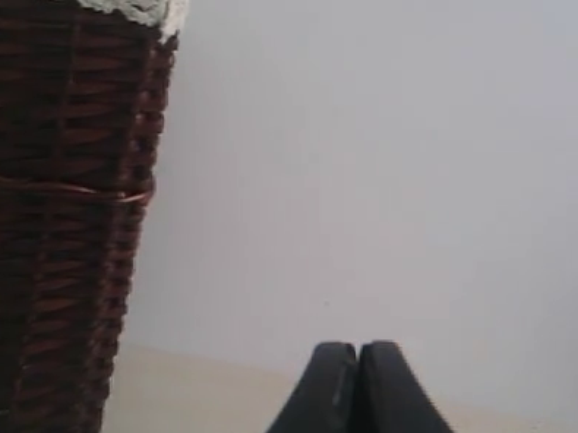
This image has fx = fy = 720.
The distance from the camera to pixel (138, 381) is 26 inches.
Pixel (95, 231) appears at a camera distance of 17 inches.
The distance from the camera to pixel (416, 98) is 25 inches.
